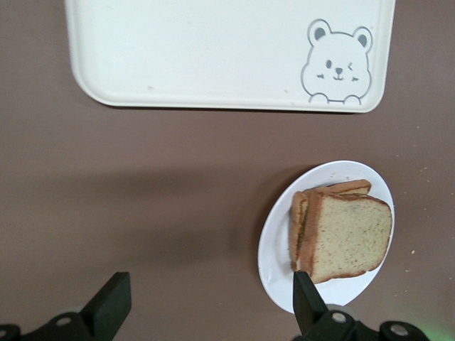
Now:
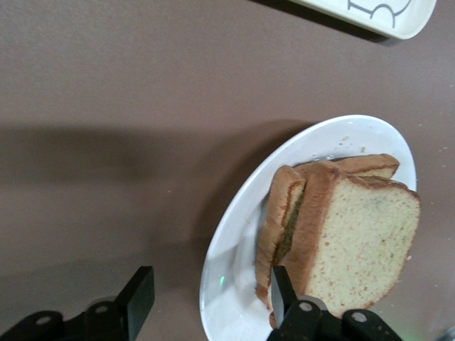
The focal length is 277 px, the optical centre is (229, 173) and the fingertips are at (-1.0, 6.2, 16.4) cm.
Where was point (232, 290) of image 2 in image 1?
[276, 262]
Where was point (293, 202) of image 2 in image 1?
[304, 210]
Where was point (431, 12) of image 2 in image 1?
[382, 94]
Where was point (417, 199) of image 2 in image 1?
[386, 205]
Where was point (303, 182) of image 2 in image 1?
[307, 199]
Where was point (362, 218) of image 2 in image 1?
[344, 217]
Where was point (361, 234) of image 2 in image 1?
[345, 226]
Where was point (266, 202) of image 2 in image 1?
[291, 211]
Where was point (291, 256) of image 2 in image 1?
[305, 238]
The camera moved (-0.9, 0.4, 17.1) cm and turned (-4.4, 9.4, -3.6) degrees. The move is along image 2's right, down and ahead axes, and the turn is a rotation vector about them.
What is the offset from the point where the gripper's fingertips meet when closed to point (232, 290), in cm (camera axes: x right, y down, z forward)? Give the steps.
In image 1: (276, 262)
Lens distortion: small
Corrected for the turn = (276, 262) rotated by (4.4, -9.4, 3.6) degrees = (225, 239)
Parallax in y = 239 - 290 = -51 px
Pixels from centre = 239 - 173 = 66 px
Depth = (focal length × move down - pixels from centre × move ahead) / parallax = (277 × 0.4 - 66 × 17.1) / (-51) = (110.8 - 1128.6) / (-51) = -1017.8 / (-51) = 20.0 cm
Right of the camera = (x - centre x) × depth / focal length = (232 - 229) × 20.0 / 277 = 0.2 cm
Down from the camera = (y - centre y) × depth / focal length = (290 - 173) × 20.0 / 277 = 8.4 cm
Offset = (right, down, depth) - fingertips = (0.2, 8.4, 20.0) - (-1.0, 6.2, 16.4) = (1.2, 2.2, 3.6) cm
Would the fingertips close on that exact spot? no
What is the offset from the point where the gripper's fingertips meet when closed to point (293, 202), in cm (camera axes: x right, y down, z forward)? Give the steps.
In image 1: (304, 210)
Lens distortion: small
Corrected for the turn = (304, 210) rotated by (4.4, -9.4, 3.6) degrees = (255, 191)
Parallax in x = 255 - 293 = -38 px
Pixels from centre = 255 - 229 = 26 px
Depth = (focal length × move right - pixels from centre × move ahead) / parallax = (277 × (-0.9) - 26 × 17.1) / (-38) = (-249.3 - 444.6) / (-38) = -693.9 / (-38) = 18.3 cm
Right of the camera = (x - centre x) × depth / focal length = (293 - 229) × 18.3 / 277 = 4.2 cm
Down from the camera = (y - centre y) × depth / focal length = (202 - 173) × 18.3 / 277 = 1.9 cm
Offset = (right, down, depth) - fingertips = (4.2, 1.9, 18.3) - (-1.0, 6.2, 16.4) = (5.2, -4.3, 1.9) cm
Would the fingertips close on that exact spot? no
